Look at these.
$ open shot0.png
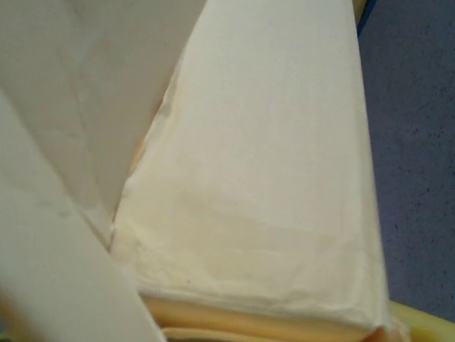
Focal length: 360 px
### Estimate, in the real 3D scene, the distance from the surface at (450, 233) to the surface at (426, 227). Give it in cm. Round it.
4 cm

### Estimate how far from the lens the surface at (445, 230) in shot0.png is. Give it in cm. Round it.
29 cm

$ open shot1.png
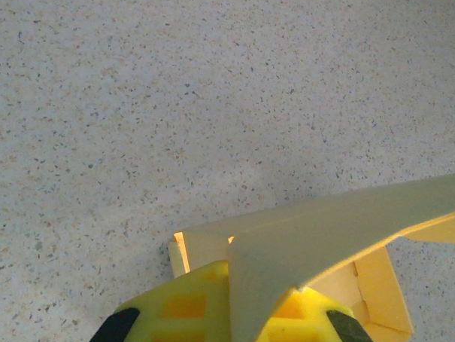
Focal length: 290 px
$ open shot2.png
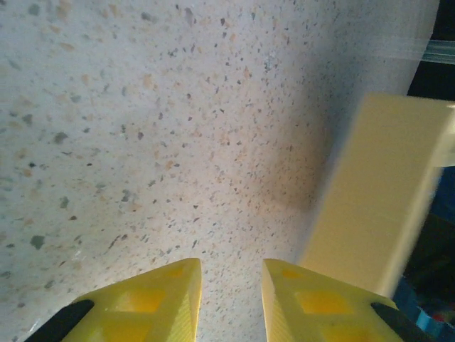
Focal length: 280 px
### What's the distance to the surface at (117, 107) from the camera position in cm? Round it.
8 cm

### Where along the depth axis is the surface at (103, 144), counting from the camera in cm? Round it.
8 cm

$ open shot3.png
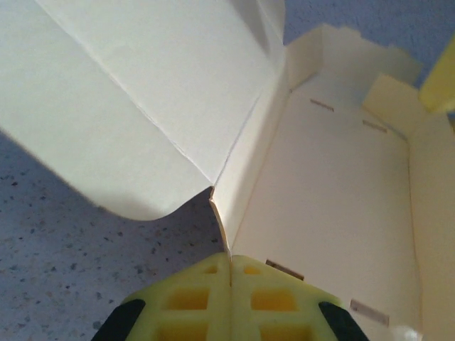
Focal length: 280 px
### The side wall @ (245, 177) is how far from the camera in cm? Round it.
14 cm

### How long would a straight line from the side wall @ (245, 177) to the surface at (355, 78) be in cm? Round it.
17 cm

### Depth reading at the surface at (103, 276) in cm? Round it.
13 cm

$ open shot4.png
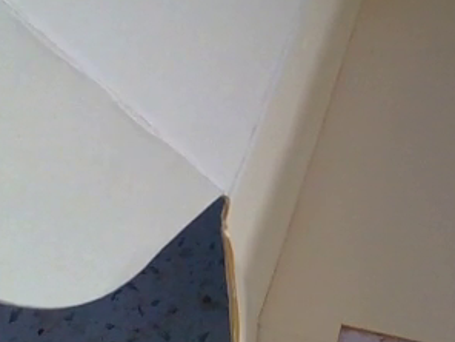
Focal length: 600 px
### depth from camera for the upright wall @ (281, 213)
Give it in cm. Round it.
14 cm

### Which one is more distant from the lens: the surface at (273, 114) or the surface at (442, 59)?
The surface at (442, 59)

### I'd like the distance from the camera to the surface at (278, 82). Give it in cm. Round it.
12 cm

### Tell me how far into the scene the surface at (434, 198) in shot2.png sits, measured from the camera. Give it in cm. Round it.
66 cm

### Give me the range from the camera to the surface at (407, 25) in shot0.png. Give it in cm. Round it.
44 cm

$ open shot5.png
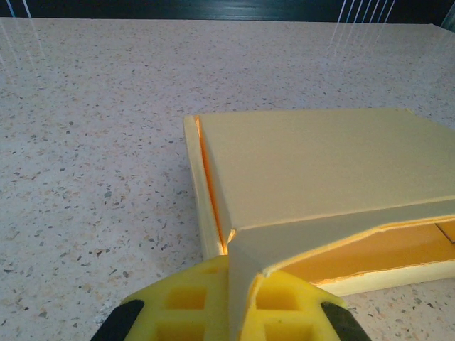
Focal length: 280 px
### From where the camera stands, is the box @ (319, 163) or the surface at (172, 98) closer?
The box @ (319, 163)

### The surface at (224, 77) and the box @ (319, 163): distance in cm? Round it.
20 cm

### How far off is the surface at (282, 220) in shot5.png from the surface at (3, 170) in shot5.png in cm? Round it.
18 cm

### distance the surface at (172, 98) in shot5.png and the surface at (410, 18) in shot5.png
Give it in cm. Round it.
58 cm

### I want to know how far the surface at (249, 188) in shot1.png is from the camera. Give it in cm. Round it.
25 cm

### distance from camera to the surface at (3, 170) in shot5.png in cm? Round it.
17 cm

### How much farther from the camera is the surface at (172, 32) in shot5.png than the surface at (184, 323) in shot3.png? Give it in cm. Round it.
33 cm

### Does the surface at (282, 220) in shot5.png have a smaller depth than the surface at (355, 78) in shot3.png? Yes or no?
Yes

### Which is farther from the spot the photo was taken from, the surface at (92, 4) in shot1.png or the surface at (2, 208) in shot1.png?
The surface at (92, 4) in shot1.png

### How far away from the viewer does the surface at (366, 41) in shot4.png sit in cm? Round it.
18 cm

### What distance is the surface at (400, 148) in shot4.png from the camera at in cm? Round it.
15 cm

